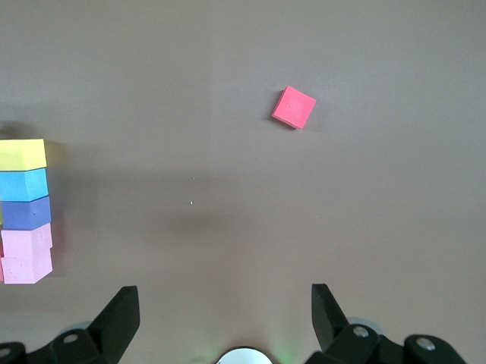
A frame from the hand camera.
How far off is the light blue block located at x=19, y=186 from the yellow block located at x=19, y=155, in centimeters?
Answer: ~6.2 cm
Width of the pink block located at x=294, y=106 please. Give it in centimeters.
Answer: ~6.3 cm
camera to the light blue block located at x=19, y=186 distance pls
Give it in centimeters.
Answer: ~58.0 cm
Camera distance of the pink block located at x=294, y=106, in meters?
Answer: ~0.550 m
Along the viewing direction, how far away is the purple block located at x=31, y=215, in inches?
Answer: ~23.3 in
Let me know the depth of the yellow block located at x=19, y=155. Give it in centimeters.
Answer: ~57.1 cm
